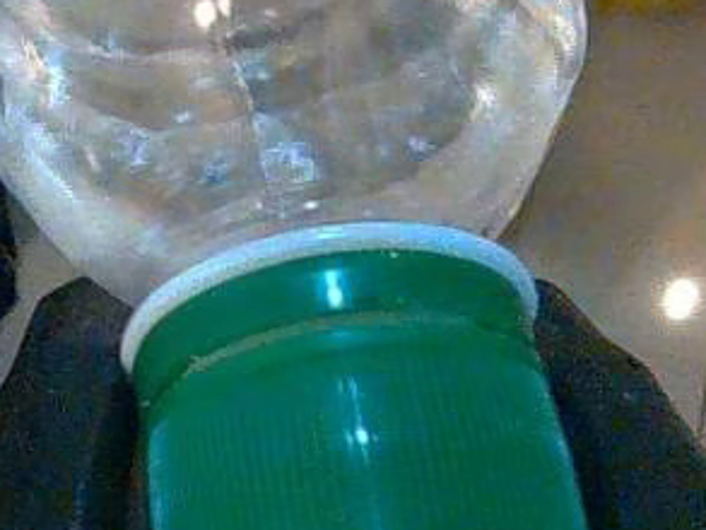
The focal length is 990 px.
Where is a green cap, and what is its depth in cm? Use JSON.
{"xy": [353, 446], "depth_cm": 5.8}
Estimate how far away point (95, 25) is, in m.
0.086
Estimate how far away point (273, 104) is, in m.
0.079
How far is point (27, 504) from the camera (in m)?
0.063
